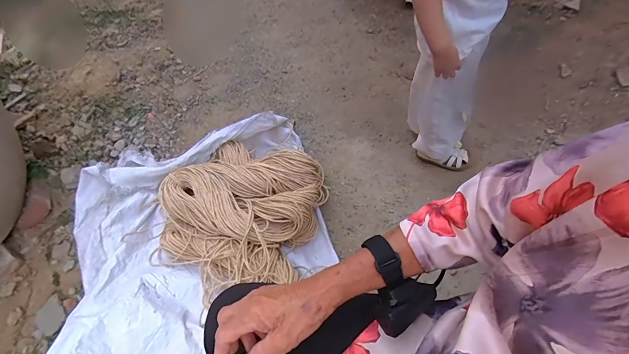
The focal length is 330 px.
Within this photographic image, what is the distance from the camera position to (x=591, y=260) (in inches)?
9.11

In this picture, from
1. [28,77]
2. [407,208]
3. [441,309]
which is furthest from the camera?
[28,77]

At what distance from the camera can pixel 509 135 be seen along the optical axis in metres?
1.10

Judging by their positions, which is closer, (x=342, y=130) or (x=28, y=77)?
(x=342, y=130)

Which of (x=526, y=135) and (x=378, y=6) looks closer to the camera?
(x=526, y=135)

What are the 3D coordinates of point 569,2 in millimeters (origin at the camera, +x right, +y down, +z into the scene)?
(982, -676, 1304)

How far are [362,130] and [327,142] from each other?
0.14m

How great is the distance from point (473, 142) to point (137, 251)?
3.652 ft

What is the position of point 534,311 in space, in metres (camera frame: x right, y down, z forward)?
(0.159, 0.097, 0.242)

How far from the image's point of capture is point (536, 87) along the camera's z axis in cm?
115.1

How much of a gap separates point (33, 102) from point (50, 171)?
19.69 inches

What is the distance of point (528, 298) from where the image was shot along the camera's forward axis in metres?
0.25

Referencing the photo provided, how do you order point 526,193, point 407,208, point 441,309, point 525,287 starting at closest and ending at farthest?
point 525,287 < point 526,193 < point 441,309 < point 407,208

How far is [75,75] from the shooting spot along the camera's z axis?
161.6cm

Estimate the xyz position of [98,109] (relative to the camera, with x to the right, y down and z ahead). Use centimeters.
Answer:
(-91.9, -28.5, 140.6)

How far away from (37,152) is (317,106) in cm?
110.6

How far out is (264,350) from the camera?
34.4cm

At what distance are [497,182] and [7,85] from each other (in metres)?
2.11

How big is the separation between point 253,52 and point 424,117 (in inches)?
41.91

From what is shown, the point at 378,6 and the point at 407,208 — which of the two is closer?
the point at 407,208

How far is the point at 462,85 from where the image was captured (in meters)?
0.85

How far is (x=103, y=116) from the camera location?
1394 mm

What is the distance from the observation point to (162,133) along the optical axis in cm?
136.7
